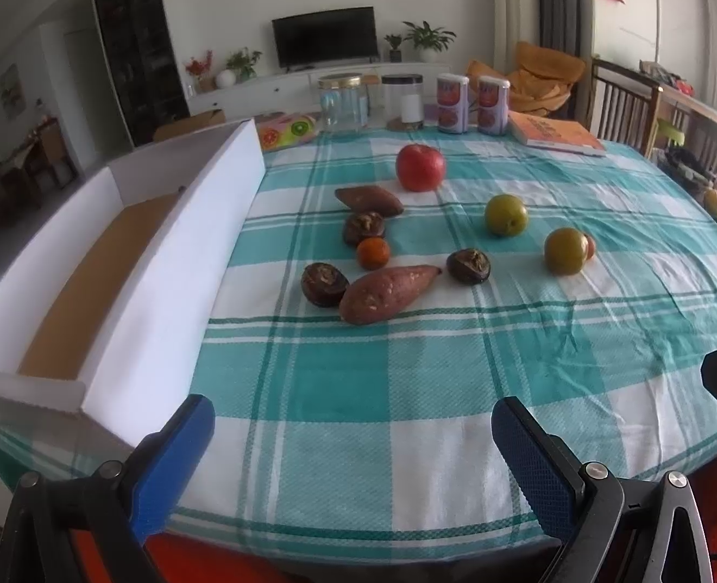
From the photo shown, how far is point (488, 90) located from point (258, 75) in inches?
108.03

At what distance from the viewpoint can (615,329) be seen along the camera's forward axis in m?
0.244

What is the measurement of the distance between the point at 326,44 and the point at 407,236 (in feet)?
9.312

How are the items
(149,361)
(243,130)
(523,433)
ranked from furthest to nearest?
(243,130)
(149,361)
(523,433)

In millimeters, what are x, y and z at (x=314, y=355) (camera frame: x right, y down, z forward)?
(-35, 51, 260)

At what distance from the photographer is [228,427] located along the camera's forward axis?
0.719 feet

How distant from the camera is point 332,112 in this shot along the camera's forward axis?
0.597 m

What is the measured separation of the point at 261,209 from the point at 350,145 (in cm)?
24.3

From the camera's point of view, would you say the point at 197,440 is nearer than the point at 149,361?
Yes

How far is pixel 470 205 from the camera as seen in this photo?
39.9 cm

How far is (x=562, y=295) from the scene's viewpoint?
28.1 cm

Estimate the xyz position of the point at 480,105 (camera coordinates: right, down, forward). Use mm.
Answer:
(248, -377, 573)

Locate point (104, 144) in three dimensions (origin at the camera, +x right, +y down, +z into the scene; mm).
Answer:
(-3299, -1961, 3135)

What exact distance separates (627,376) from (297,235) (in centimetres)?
36.9

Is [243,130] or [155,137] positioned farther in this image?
[155,137]

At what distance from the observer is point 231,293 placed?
1.054 ft

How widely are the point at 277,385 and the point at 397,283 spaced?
0.122 metres

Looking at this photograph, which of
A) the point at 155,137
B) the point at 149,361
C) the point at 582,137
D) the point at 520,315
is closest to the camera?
the point at 149,361

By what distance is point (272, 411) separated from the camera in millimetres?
227

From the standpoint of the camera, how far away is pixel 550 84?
4.872ft

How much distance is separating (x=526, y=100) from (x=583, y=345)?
1872 mm

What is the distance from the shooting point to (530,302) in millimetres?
278

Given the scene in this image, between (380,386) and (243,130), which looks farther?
(243,130)
